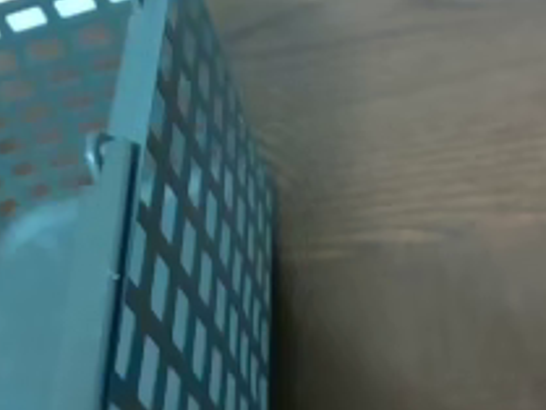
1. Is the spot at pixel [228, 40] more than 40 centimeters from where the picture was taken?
Yes.
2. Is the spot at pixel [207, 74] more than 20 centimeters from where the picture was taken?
Yes.
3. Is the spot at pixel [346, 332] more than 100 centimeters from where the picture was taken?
No.
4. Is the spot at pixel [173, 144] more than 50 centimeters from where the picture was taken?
No.
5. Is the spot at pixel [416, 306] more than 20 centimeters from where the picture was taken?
Yes.
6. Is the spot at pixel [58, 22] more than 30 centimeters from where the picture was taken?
Yes.
